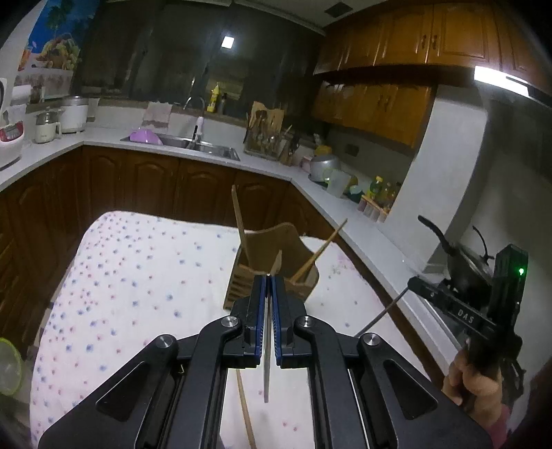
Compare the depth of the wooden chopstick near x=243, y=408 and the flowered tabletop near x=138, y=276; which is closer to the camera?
the wooden chopstick

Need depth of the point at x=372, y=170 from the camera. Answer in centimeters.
about 139.4 cm

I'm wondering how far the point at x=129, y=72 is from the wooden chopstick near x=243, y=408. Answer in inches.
about 89.1 in

